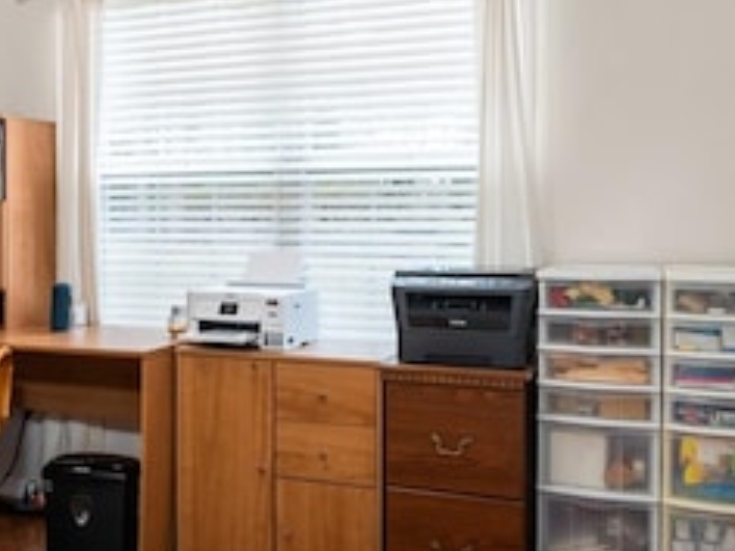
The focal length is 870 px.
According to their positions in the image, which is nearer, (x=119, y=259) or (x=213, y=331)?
(x=213, y=331)

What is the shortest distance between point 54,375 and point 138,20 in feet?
4.90

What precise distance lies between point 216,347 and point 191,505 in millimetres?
546

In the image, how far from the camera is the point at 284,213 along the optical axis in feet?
10.9

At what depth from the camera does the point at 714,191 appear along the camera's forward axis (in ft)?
9.31

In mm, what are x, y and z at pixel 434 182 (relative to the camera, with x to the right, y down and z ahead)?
(223, -339, 3132)

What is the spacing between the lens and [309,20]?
10.6ft

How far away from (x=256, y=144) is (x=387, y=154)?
1.76 ft

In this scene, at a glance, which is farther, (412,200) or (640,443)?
(412,200)

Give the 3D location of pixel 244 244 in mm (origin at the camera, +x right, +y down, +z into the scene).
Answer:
(-500, -128, 3404)

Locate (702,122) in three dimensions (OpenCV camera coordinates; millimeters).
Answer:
(1035, -487, 2840)

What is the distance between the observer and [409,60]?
3.13 metres

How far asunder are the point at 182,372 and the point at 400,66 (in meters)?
1.33

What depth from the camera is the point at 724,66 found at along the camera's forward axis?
2.81 metres

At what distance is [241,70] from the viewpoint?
3.35m

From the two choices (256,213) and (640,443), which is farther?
(256,213)

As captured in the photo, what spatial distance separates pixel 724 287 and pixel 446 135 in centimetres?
107

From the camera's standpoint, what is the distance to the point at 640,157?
9.51ft

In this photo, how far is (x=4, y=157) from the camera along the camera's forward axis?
10.9 feet

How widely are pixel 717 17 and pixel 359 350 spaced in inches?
61.1

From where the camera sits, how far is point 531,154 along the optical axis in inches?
116
